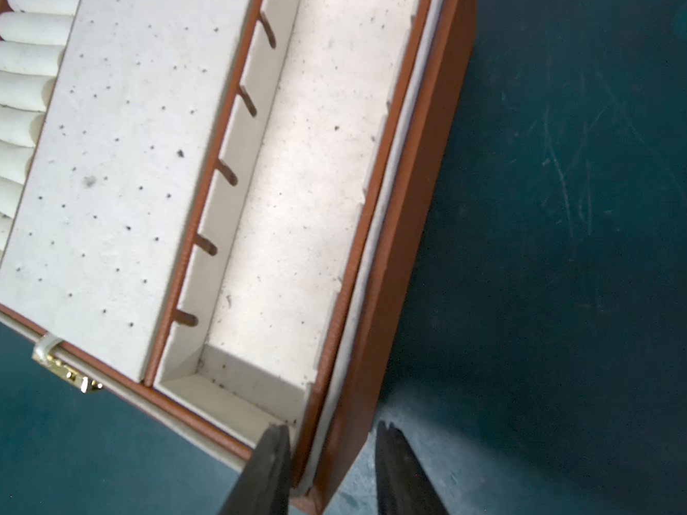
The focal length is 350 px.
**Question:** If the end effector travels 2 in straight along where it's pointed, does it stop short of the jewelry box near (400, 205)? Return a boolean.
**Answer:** false

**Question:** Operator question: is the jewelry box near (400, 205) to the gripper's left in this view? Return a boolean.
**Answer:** false

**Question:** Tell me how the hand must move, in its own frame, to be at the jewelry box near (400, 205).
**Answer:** right by 0.8 in, then up by 2.2 in, then forward by 1.1 in

